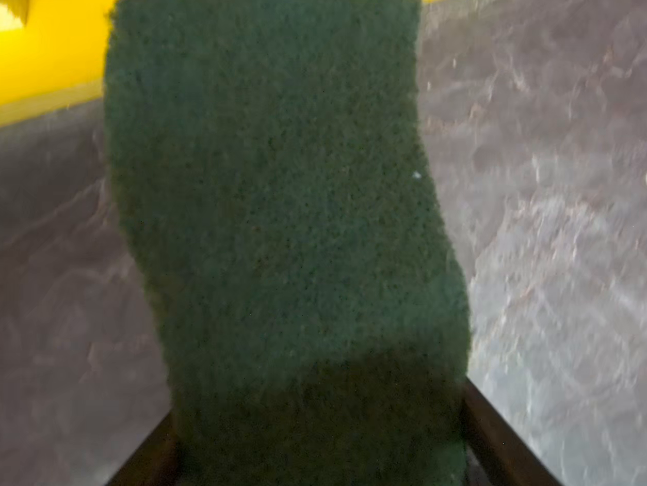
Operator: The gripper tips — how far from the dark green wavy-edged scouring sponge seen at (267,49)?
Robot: 8.3 cm
